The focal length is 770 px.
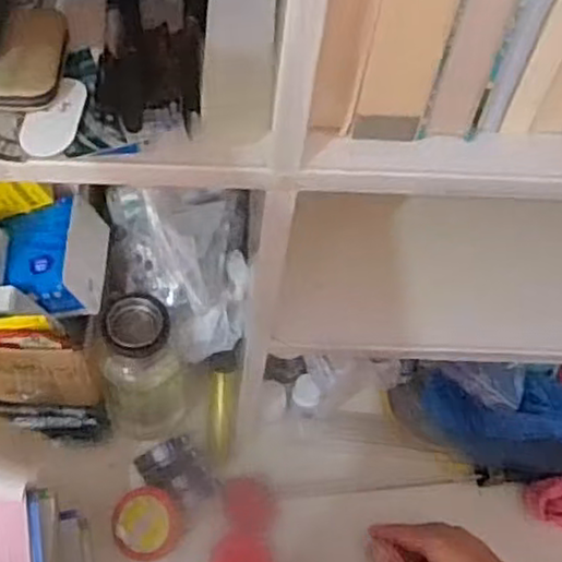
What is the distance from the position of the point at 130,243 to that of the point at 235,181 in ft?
0.883

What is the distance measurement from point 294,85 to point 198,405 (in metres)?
0.480

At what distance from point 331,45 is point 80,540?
560 millimetres

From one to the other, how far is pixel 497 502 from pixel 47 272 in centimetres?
52.7

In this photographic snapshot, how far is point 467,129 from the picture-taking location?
0.483m

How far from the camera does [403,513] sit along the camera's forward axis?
0.821 m

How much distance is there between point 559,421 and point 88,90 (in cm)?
57.7

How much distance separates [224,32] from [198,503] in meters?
0.520

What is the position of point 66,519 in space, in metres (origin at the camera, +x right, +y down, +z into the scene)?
(-0.221, 0.246, 0.763)

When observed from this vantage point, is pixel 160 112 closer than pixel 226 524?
Yes

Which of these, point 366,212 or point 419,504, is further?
point 419,504

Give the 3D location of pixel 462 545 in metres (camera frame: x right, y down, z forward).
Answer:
(0.108, 0.158, 0.460)

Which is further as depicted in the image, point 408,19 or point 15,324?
point 15,324

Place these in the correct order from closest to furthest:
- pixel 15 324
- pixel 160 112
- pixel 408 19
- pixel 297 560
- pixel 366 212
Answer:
pixel 408 19 → pixel 160 112 → pixel 15 324 → pixel 366 212 → pixel 297 560

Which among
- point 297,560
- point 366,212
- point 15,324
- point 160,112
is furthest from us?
point 297,560

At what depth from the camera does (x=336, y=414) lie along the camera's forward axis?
85.4 cm

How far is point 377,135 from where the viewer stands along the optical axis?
48.3cm

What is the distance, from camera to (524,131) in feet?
1.616

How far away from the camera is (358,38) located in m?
0.429

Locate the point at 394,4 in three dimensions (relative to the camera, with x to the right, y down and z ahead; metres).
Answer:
(0.056, -0.138, 0.407)

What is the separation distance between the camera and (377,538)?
19.08 inches

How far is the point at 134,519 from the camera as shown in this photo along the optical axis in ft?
2.515

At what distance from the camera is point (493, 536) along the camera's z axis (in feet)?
2.706
